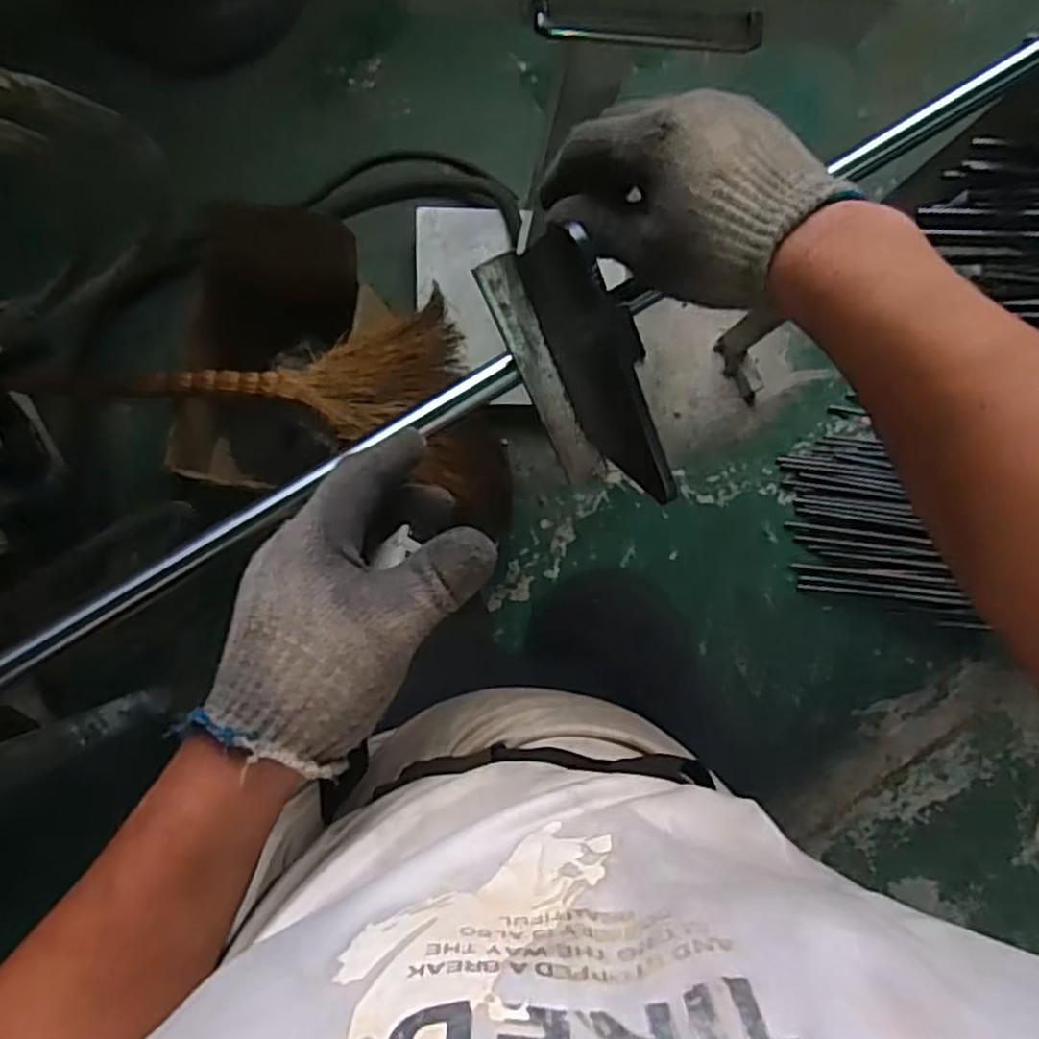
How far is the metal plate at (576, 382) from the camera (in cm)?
41.2
